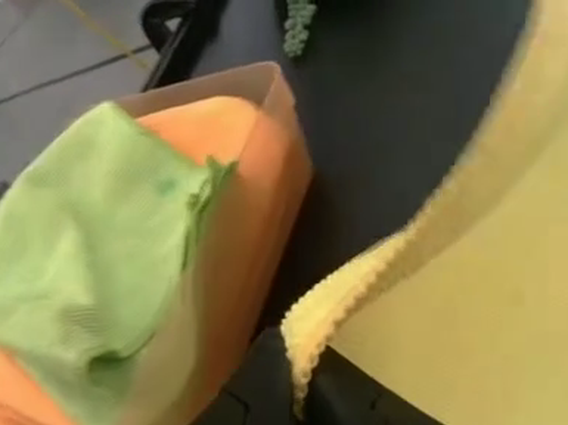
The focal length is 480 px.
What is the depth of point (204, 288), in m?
0.212
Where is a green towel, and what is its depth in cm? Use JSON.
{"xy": [67, 281], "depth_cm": 22.9}
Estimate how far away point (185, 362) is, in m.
0.205
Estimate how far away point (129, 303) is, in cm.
21.0
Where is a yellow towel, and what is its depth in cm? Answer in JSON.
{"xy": [523, 312], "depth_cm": 18.3}
